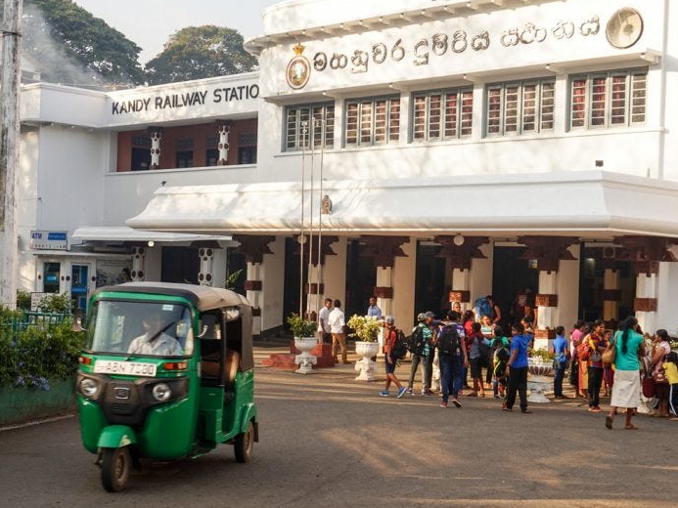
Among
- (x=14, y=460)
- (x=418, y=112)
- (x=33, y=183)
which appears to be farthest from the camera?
(x=33, y=183)

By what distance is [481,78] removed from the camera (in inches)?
1071

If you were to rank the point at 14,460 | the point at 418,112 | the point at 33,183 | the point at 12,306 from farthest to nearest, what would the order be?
1. the point at 33,183
2. the point at 418,112
3. the point at 12,306
4. the point at 14,460

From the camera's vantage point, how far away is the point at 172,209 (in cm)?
3051

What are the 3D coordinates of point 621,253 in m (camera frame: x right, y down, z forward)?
(5.98, -0.01, 23.93)

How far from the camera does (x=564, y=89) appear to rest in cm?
2594

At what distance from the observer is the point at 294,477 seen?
39.5 ft

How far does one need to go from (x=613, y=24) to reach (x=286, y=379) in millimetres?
10520

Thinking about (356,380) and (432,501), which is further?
(356,380)

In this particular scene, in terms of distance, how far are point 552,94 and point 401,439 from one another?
13459 millimetres

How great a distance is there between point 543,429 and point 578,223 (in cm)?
635

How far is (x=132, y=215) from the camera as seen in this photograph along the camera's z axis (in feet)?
124

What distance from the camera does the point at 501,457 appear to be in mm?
13705

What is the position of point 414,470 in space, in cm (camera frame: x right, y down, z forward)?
(85, 245, 1271)

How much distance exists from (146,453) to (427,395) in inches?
410

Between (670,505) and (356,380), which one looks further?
(356,380)

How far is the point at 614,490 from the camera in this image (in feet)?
38.4

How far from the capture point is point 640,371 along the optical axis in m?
17.4

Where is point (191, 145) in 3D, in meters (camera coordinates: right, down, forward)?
(-4.92, -3.63, 37.45)

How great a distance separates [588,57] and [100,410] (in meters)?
17.0

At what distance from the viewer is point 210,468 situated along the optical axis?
12.5 m

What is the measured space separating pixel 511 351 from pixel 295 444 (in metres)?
5.27

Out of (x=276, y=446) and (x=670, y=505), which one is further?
(x=276, y=446)
